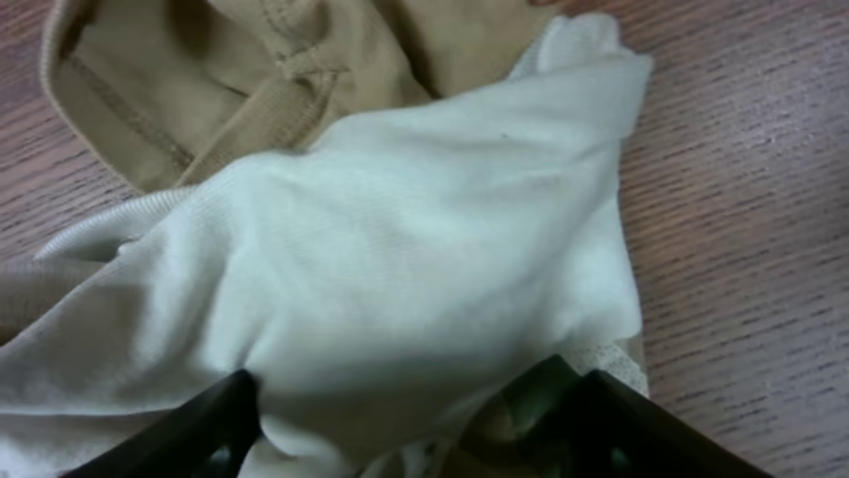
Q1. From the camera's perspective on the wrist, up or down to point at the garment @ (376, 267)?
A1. up

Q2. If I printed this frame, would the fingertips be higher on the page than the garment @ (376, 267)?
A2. no

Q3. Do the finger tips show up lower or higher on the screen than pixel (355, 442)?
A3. higher

